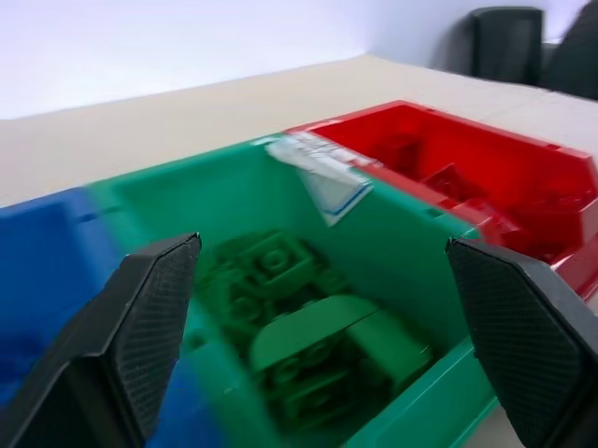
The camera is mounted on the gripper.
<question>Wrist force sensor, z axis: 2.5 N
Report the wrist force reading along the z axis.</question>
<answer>2.5 N</answer>
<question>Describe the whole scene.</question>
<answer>Blue, green and red bins stand in a row on a pale surface, with a white wall behind them. Green toy bricks lie in the green bin and red pieces in the red one. Two dark gripper fingers reach in from the left and right edges of the view.</answer>
<question>Planning a pinch grasp on the green bricks at (299, 327): how wide is it? No need to be exact. Say it as you would aloud.</question>
<answer>Fifty millimetres</answer>
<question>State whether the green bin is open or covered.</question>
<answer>Open</answer>
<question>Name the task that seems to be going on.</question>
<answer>Sorting blocks by color</answer>
<question>Quick one: depth of the green bricks at (299, 327)? No need to be exact. Say it as you would aloud.</question>
<answer>One hundred seventy-three millimetres</answer>
